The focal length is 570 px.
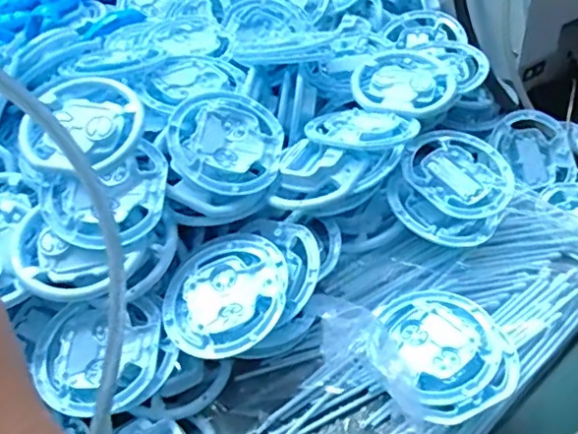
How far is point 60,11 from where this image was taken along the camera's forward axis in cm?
70.7

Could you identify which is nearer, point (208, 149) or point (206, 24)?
point (208, 149)

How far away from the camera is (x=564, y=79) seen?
77.7 cm

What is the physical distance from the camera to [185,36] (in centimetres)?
64.6

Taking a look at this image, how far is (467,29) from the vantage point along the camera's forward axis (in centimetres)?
67.7

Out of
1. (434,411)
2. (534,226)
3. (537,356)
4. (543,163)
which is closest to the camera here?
(434,411)

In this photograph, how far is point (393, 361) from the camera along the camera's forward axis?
46.5 cm

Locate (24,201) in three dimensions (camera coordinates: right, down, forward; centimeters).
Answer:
(-23.3, -1.4, 51.3)

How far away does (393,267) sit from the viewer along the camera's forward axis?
20.96 inches

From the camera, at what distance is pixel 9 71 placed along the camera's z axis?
22.56 inches

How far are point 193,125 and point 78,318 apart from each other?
0.19 m

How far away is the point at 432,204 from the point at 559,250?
135mm

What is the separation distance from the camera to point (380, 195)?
54.2 centimetres

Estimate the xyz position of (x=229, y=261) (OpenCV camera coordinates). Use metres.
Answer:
(-0.050, 0.038, 0.487)

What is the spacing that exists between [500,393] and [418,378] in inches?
2.49

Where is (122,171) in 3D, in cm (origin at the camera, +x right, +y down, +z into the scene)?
(-14.0, -3.8, 48.9)

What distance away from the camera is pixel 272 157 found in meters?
0.52

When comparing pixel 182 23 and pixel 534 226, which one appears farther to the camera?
pixel 182 23

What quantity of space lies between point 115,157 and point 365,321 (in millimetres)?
253

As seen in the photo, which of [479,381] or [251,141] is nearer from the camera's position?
[479,381]

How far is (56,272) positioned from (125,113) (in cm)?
14.6

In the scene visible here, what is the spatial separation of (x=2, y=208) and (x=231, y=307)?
21.1 centimetres

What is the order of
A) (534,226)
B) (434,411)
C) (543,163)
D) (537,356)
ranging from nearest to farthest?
(434,411) → (537,356) → (534,226) → (543,163)
